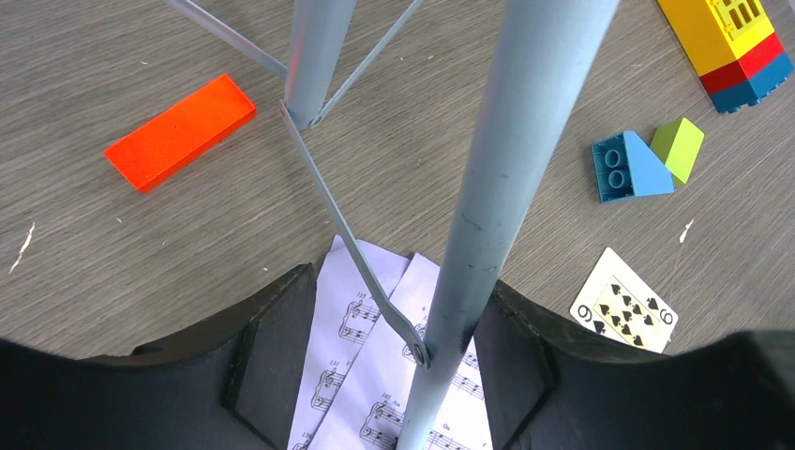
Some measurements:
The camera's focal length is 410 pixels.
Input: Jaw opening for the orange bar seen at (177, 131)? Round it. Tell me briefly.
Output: It measures about 3 cm.
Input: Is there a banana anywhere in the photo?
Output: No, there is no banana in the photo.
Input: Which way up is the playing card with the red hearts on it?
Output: The symbols on the playing card are black, not red hearts.
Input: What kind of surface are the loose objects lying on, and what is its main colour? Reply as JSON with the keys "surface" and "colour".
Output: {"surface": "wood-grain floor or tabletop", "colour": "grey-brown"}
